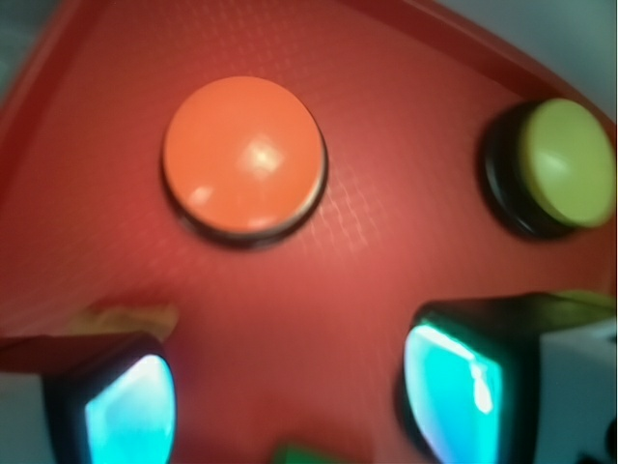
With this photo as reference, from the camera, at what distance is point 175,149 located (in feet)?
0.45

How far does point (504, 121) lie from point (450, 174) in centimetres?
4.4

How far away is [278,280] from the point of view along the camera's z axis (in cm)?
17.2

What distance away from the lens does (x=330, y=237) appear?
0.580 ft

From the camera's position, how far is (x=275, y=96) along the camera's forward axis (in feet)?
0.47

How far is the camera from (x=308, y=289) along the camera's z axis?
0.569 ft

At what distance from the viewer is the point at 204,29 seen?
17.7 cm

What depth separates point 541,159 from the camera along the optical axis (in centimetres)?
15.8

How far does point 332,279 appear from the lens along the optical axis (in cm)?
17.5

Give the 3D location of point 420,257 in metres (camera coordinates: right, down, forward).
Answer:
(0.073, 0.012, 0.182)

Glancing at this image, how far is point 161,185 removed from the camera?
0.552 feet

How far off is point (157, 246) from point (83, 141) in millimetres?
70

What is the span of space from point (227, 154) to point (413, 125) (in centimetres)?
11.5

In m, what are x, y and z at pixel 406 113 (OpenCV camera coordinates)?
(0.067, -0.073, 0.187)

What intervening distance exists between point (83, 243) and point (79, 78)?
0.301ft

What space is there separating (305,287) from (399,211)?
6.9 centimetres

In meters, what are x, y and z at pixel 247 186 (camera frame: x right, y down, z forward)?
(-0.020, -0.022, 0.140)

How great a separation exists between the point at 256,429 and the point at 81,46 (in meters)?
0.23
